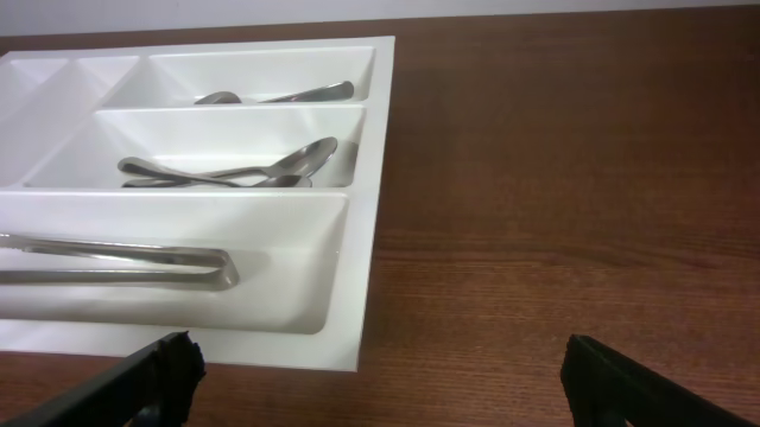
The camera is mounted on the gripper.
Query: If the hand keeps moving straight where it points, how far until the fingertips are level with the white cutlery tray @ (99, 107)?
Result: 277 millimetres forward.
Query: Would you say the thin metal utensil @ (172, 255) is less than 90 millimetres from the gripper's fingertips? Reply YES or NO.
Result: NO
Query: Exercise: find the lateral displacement from the fingertips to the white cutlery tray.
Result: Roughly 251 millimetres left for the white cutlery tray.
Query: How far up or down in the gripper frame must the TCP shift to be aligned with the white cutlery tray?
Result: Shift 15 millimetres up to line up.
